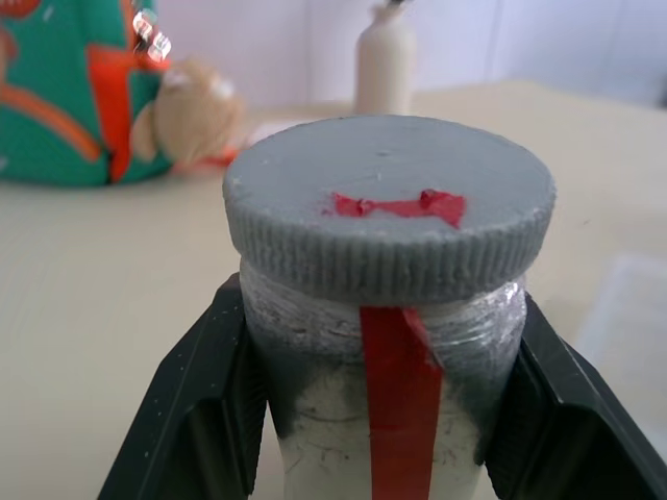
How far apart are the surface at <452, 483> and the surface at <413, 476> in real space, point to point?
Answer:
0.3 in
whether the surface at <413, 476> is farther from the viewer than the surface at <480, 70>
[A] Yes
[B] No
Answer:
B
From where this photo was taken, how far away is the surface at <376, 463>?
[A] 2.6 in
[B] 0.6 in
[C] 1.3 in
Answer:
A
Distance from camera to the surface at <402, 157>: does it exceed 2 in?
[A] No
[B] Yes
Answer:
B
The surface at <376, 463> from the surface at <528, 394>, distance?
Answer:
1.0 in
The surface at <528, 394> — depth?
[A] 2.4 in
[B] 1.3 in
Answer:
A
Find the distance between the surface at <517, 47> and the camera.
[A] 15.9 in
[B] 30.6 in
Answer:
B
